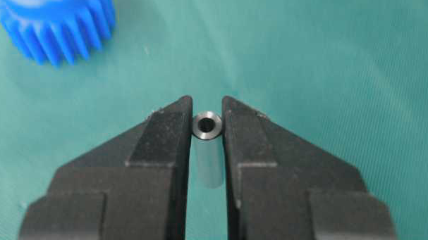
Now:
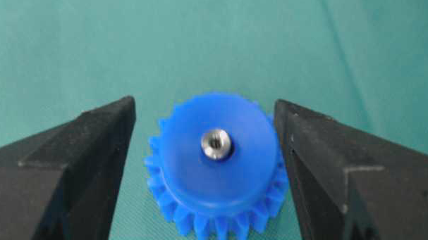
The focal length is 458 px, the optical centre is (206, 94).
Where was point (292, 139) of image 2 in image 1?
on the gripper
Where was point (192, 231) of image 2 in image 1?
[46, 59]
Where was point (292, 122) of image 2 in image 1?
on the gripper
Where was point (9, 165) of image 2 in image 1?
on the gripper
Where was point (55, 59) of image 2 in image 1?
out of view
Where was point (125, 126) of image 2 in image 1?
on the gripper
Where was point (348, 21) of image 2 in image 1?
out of view
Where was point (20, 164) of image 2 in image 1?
on the gripper
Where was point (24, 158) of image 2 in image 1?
on the gripper
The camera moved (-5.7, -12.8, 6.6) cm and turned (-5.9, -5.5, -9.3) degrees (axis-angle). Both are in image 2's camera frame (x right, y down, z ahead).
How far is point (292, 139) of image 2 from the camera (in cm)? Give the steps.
In image 1: it moves with the camera, so can't triangulate
Depth: about 14.5 cm
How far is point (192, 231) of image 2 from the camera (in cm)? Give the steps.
In image 1: (46, 59)
Lens distortion: small
Corrected for the turn = (46, 59) rotated by (5.9, 5.5, 9.3) degrees = (103, -9)
Disparity in y = -9 - 231 = -240 px
Pixels from centre = -9 - 94 = -103 px
Depth = (focal length * move down - pixels from centre * move ahead) / disparity = (458 * (-12.8) - (-103) * 6.6) / (-240) = (-5862.4 - (-679.8)) / (-240) = -5182.6 / (-240) = 21.6 cm
